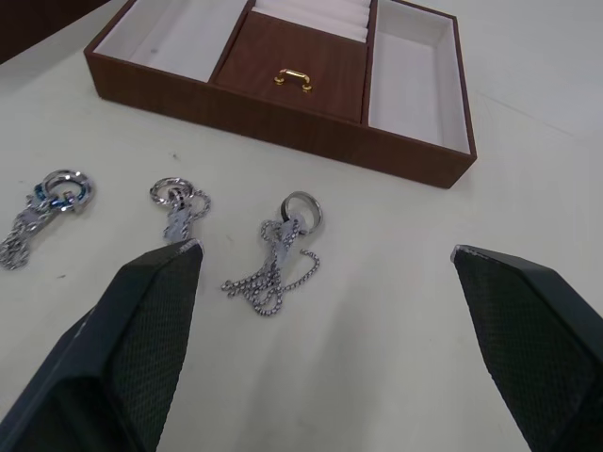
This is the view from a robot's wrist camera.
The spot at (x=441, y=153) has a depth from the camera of 8 in.
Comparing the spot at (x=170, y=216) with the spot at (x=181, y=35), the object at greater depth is the spot at (x=181, y=35).
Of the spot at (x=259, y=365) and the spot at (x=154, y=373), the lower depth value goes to the spot at (x=154, y=373).
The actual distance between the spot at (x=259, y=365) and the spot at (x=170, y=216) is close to 3 in.
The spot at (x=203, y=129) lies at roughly 8 in from the camera.
